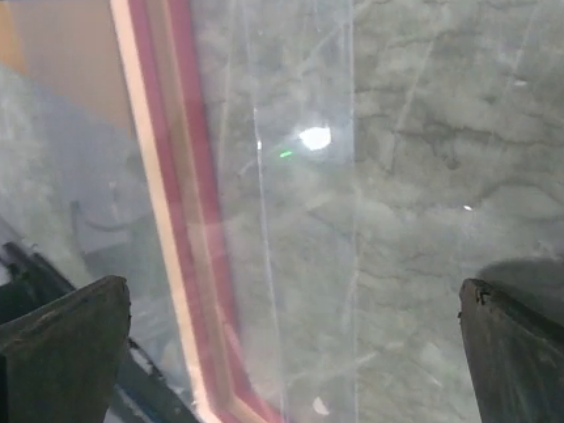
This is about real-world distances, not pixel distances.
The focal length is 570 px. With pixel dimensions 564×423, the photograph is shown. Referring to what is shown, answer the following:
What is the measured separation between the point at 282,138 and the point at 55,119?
235mm

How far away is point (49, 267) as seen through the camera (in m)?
0.543

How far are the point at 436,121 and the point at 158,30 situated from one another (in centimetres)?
11.5

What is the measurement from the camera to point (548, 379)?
9.0 centimetres

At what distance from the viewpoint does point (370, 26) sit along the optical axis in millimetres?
145

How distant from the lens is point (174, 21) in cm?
20.8

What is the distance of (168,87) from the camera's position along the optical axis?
216 millimetres

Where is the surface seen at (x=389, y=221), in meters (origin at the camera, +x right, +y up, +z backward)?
(0.032, -0.003, -0.165)

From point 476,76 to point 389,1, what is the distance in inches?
1.18

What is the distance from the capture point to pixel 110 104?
288mm

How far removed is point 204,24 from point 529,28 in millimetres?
123

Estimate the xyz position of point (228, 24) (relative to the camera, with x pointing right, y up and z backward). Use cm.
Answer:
(-1.8, 6.3, -19.3)

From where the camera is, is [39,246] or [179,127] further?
[39,246]

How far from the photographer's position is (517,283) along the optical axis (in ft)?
0.448

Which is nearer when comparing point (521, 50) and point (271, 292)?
point (521, 50)

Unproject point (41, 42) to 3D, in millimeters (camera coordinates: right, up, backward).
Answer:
(-137, 96, -331)

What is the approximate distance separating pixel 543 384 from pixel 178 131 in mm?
167

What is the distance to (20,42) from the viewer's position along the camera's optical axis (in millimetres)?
360

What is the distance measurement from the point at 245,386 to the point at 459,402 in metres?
0.139

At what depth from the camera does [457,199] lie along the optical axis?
143mm

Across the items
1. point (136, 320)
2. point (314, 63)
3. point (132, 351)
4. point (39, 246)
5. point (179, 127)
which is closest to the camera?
point (314, 63)

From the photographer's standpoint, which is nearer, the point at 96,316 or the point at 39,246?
the point at 96,316

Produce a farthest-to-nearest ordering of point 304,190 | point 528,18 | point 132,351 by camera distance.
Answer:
1. point 132,351
2. point 304,190
3. point 528,18
